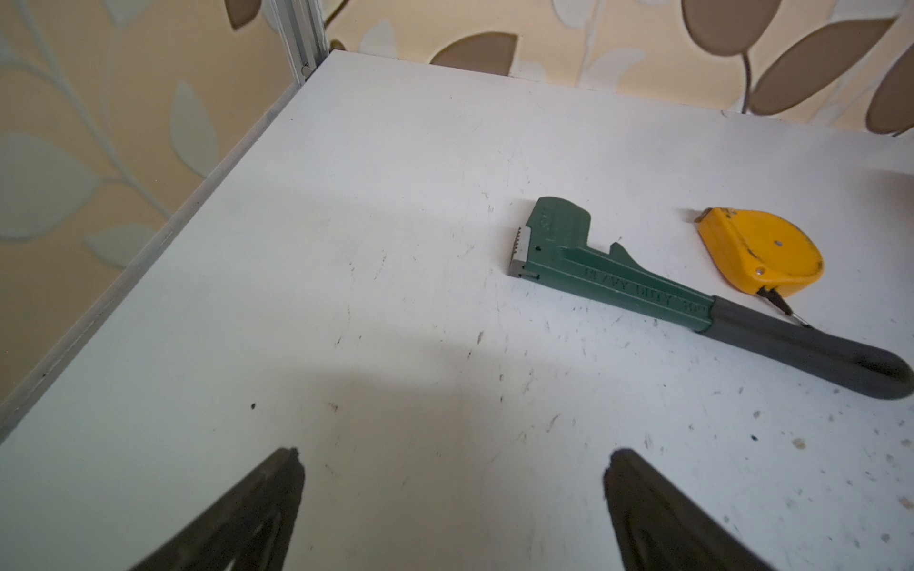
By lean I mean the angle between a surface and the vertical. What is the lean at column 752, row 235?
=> 89°.
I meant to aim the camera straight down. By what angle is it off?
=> 34°.
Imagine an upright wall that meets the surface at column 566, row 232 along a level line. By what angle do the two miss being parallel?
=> 88°.
